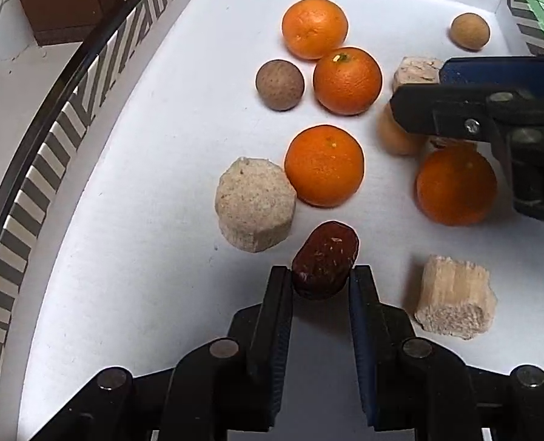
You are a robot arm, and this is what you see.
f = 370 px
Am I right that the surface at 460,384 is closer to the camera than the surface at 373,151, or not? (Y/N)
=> Y
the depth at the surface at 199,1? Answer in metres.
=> ~0.211 meters
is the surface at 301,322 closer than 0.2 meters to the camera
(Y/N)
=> Y
